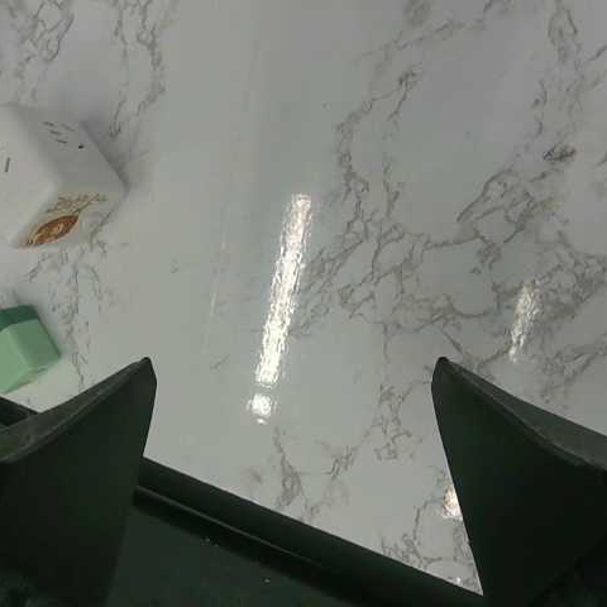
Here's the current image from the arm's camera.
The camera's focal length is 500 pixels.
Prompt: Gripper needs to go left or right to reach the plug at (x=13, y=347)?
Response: left

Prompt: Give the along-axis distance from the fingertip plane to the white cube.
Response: about 13.4 centimeters

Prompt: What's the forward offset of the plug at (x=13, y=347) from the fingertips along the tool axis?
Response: about 10.2 centimeters

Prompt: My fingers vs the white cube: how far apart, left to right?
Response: left 13.2 centimeters

